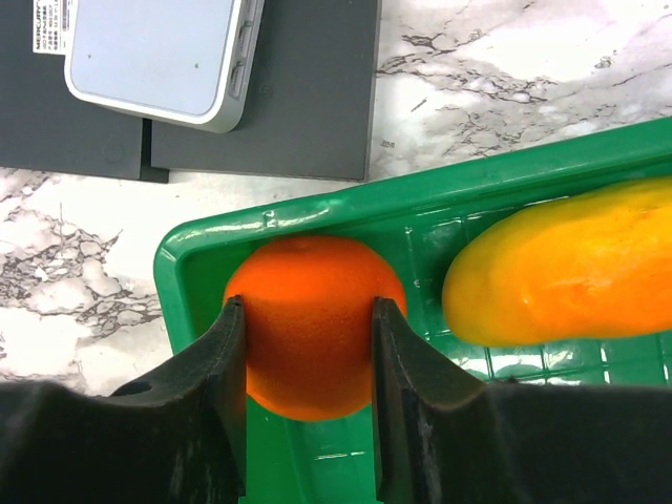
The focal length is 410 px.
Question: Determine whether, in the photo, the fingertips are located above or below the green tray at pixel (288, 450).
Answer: above

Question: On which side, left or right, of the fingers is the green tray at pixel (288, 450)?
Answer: left

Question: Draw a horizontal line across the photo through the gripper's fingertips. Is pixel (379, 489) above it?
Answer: no

